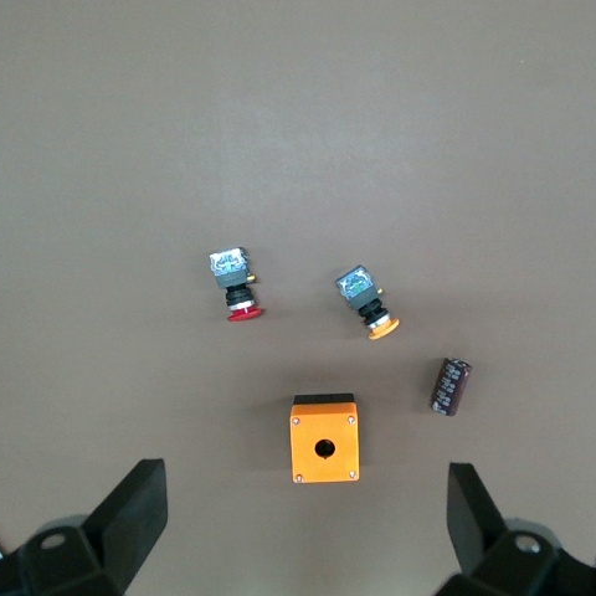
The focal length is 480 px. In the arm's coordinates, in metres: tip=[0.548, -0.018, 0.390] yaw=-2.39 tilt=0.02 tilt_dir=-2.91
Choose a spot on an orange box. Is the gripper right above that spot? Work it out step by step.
Orange box: at (324, 421)
Spot straight below the gripper: (323, 308)
Error right in the picture ≈ 0.000 m
Error up in the picture ≈ -0.113 m
Picture right, in the arm's axes = (cos(yaw), sin(yaw)) = (cos(-2.39), sin(-2.39)) = (-0.731, -0.683)
Picture up, in the arm's axes = (-sin(yaw), cos(yaw)) = (0.683, -0.731)
Move = error right × picture right + error up × picture up = 0.000 × (-0.731, -0.683) + (-0.113) × (0.683, -0.731) = (-0.077, 0.083) m
Target = tip + move = (0.548, -0.018) + (-0.077, 0.083) = (0.471, 0.065) m
Distance to move = √((-0.077)² + 0.083²) = 0.113 m
Lined up (within 0.02 m)? 0.113 ≥ 0.02, so no
